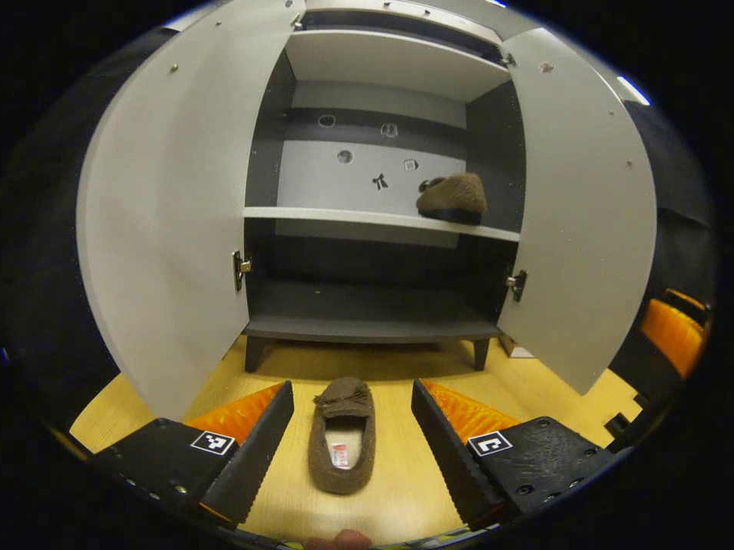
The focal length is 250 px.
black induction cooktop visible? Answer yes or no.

No.

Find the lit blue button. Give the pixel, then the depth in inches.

Lit blue button not found.

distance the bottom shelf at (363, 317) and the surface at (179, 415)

About 13.0 inches.

